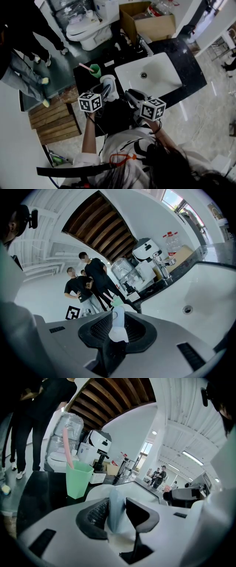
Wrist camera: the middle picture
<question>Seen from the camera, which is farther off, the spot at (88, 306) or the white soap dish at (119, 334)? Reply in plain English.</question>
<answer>Of the spot at (88, 306) and the white soap dish at (119, 334), the one with the larger depth is the spot at (88, 306).</answer>
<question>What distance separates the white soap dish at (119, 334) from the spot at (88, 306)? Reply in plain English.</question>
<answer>Measured in 3D, the distance from the white soap dish at (119, 334) to the spot at (88, 306) is 1.209 m.</answer>
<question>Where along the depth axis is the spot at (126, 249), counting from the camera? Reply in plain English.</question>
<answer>Along the camera's viewing axis, the spot at (126, 249) is 1.996 m out.</answer>
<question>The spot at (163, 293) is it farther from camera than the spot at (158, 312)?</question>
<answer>yes</answer>
